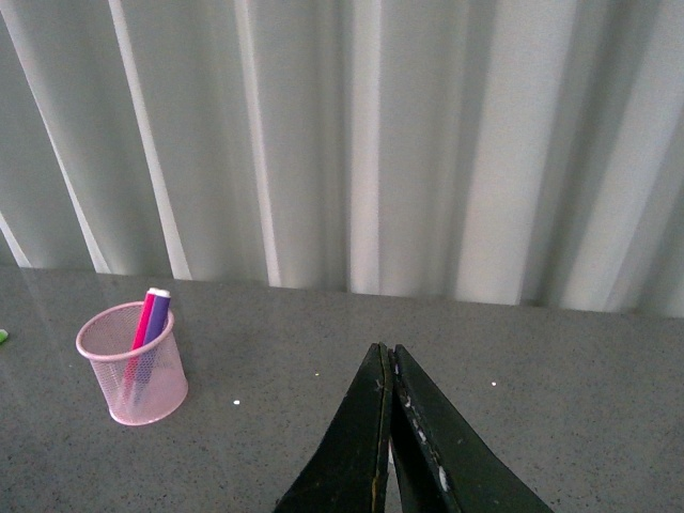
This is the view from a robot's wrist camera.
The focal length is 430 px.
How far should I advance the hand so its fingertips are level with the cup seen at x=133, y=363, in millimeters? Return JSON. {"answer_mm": 216}
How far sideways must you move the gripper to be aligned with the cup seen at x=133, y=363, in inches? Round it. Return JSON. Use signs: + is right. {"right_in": -8}
